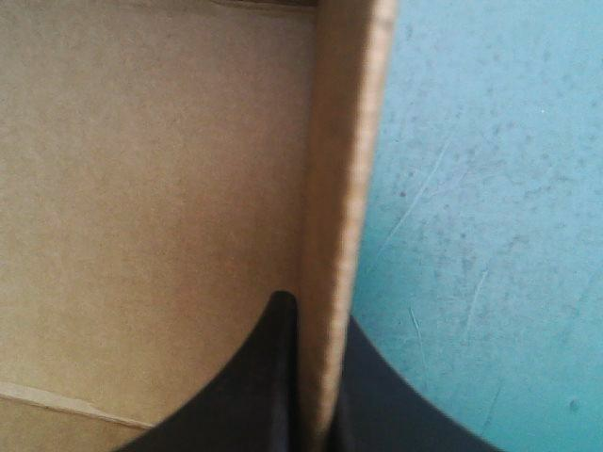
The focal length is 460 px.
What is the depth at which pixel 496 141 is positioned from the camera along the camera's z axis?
0.200 metres

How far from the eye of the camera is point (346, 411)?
0.070m

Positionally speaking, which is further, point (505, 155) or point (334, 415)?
point (505, 155)

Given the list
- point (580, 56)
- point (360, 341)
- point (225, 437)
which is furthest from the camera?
point (580, 56)

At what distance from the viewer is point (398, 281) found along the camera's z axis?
8.10 inches

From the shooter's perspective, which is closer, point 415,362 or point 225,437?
point 225,437

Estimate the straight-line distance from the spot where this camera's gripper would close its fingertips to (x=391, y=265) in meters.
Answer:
0.092

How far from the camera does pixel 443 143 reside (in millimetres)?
202

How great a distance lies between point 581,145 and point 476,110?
0.150 ft

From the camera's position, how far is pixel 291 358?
3.58 inches

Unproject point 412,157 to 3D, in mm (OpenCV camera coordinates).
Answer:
(49, -20, 204)

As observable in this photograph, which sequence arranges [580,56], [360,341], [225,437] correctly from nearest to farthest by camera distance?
[225,437], [360,341], [580,56]

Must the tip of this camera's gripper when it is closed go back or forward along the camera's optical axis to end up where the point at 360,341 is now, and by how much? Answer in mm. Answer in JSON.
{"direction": "back", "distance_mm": 29}

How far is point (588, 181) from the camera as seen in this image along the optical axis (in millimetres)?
198

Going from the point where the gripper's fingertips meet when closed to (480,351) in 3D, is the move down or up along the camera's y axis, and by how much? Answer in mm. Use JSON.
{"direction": "down", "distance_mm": 32}

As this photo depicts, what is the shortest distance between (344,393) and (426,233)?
138mm

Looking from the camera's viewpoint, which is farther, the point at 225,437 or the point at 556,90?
the point at 556,90

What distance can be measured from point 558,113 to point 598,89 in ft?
0.062

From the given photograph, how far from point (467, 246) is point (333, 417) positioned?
0.148 m

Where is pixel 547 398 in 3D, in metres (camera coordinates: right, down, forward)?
(0.106, 0.084, 0.202)

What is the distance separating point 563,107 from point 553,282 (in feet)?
0.243

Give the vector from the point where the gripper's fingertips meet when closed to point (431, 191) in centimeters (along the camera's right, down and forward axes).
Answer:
(5.6, -3.8, 8.1)

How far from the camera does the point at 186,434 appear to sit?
62 millimetres

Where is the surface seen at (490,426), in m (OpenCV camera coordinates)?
(0.083, 0.097, 0.204)

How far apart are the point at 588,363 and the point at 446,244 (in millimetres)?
78

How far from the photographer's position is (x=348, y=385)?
0.255 ft

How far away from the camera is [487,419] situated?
8.04 inches
